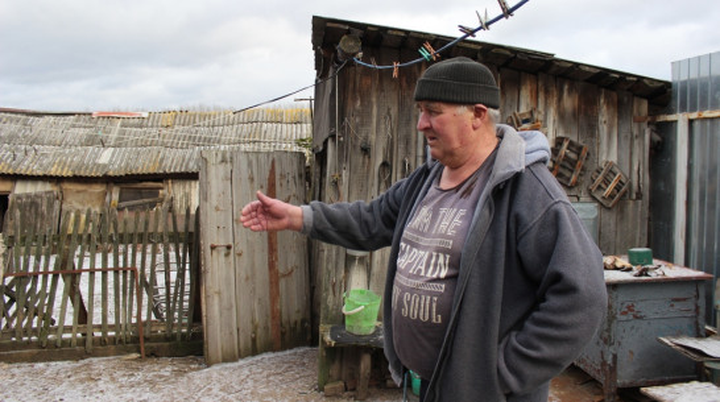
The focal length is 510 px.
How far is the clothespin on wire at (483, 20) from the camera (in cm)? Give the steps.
Endpoints: (480, 11), (484, 30)
Real size ≈ 14.5 cm
Apparent size = √((484 - 480)² + (30 - 11)²) = 19 px
Depth = focal length · real size / apparent size = 510 · 14.5 / 19 = 389.2 cm
